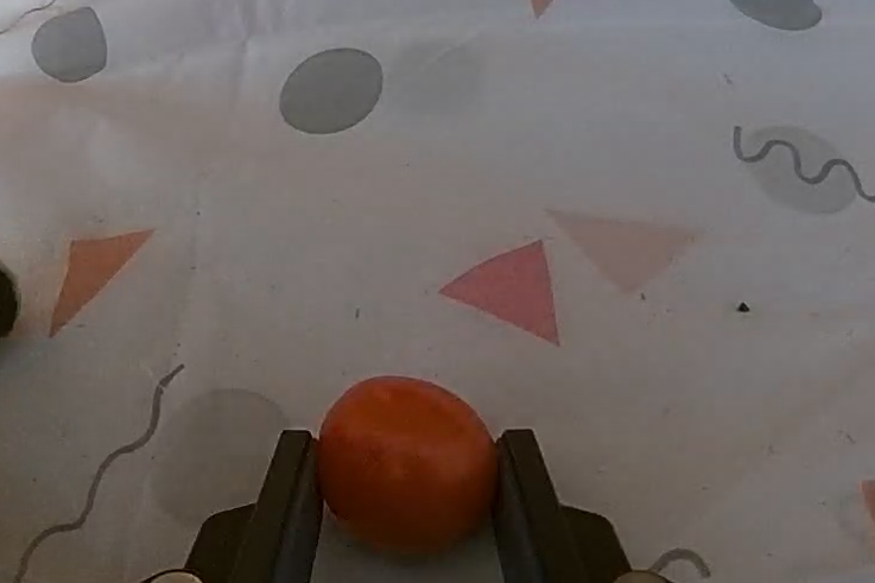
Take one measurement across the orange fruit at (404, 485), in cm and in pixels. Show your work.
Actual span ≈ 2.9 cm
Endpoints: (397, 555), (416, 379)
Span in pixels = √((416 - 397)² + (555 - 379)²) = 177 px
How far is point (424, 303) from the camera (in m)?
0.151
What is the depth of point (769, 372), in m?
0.126
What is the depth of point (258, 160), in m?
0.189
